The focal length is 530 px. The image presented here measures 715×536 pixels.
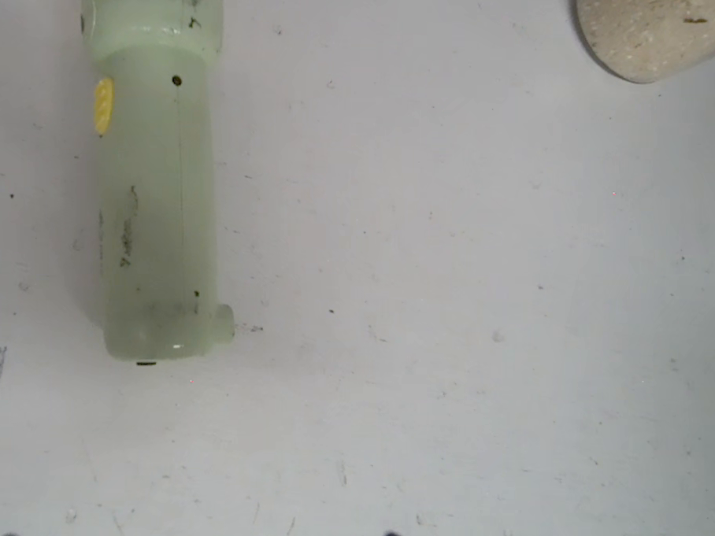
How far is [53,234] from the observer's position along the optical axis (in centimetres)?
15.7

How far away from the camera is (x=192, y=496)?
6.73 inches

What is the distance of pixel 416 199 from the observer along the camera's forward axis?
230mm

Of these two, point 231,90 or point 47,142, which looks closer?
point 47,142

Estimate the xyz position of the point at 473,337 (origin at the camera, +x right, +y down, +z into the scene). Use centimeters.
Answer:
(4.2, 2.6, 23.5)

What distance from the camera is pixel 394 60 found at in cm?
23.3

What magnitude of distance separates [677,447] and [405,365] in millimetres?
133

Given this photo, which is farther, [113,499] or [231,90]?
[231,90]

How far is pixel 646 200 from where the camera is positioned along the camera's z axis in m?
0.29

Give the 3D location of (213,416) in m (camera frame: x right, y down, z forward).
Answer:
(-0.049, 0.048, 0.177)

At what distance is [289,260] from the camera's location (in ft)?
0.65

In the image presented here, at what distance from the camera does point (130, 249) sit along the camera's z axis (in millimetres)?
140

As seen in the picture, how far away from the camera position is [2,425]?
0.14 meters

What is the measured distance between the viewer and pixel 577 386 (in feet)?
0.84

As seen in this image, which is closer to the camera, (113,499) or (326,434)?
(113,499)

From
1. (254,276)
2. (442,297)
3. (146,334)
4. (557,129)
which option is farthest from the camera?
(557,129)

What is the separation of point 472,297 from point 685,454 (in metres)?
0.12

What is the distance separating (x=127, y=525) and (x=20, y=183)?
0.365 feet

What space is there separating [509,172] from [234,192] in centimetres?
12.3

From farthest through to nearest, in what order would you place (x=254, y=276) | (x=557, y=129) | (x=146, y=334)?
(x=557, y=129)
(x=254, y=276)
(x=146, y=334)

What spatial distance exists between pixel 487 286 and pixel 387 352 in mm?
53

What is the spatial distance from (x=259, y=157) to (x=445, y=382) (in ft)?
0.36

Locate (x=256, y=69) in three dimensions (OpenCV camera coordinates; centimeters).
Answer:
(-3.9, -7.2, 20.2)
